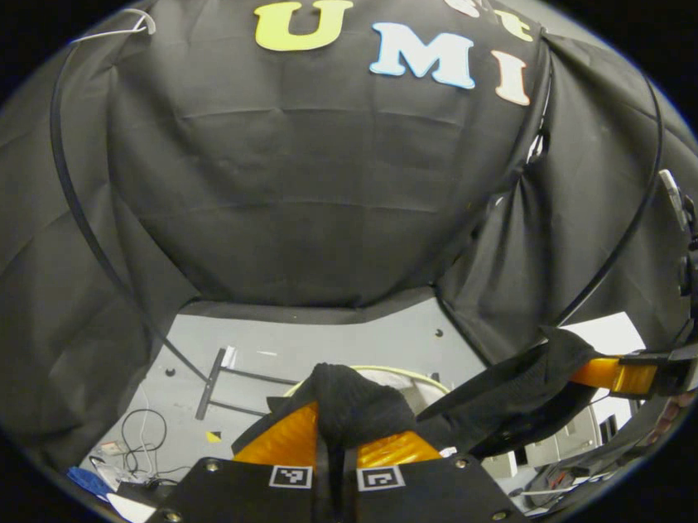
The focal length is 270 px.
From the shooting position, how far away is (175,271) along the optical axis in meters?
0.862

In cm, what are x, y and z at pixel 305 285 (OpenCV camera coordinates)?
(-17.0, 10.7, 100.9)

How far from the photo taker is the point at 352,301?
1100 millimetres

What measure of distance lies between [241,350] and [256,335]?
0.308ft

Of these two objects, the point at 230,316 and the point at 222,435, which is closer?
the point at 222,435

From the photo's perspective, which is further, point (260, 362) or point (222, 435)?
point (260, 362)

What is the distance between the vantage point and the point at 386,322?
3.550ft

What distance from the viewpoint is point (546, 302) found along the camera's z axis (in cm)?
83.9

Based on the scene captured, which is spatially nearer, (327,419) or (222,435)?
(327,419)

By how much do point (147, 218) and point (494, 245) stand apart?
1.390 m

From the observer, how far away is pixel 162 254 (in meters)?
0.791

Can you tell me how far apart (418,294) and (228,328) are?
852 mm

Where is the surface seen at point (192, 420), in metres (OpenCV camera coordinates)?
(-0.555, 0.647, 0.655)

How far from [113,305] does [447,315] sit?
136.3cm

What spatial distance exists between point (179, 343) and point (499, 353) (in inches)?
53.13

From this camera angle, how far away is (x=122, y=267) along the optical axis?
647 mm

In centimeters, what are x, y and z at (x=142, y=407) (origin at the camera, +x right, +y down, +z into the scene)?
(-79.6, 64.1, 62.9)

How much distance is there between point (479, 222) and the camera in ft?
3.337

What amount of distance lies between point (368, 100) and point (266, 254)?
0.668 meters

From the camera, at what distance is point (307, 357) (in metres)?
0.931

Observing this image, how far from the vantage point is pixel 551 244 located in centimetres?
80.0
